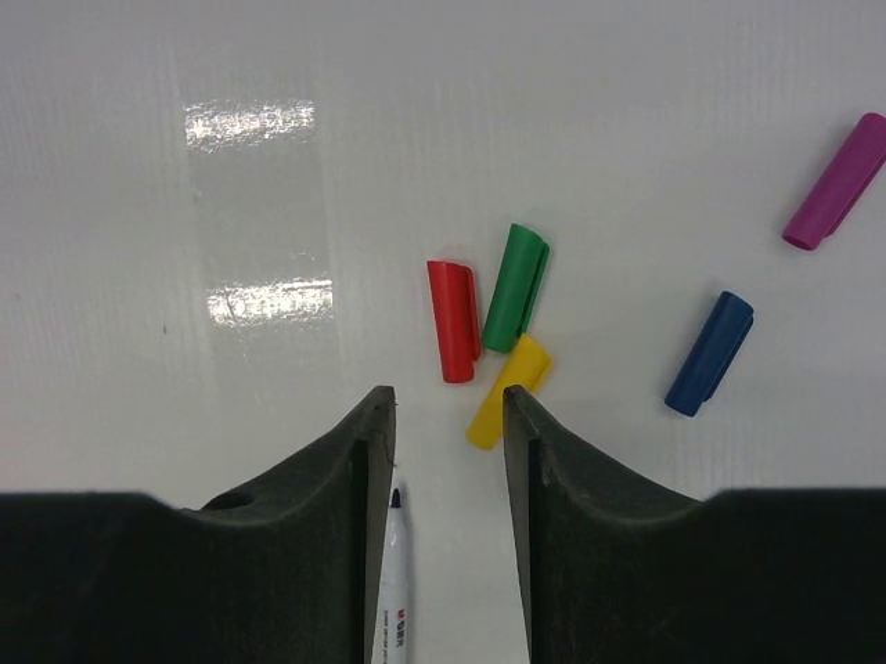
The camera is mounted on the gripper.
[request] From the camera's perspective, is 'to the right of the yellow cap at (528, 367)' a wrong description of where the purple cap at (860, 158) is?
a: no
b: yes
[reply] a
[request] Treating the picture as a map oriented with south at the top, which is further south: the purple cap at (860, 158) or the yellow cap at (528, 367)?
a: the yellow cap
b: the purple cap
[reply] b
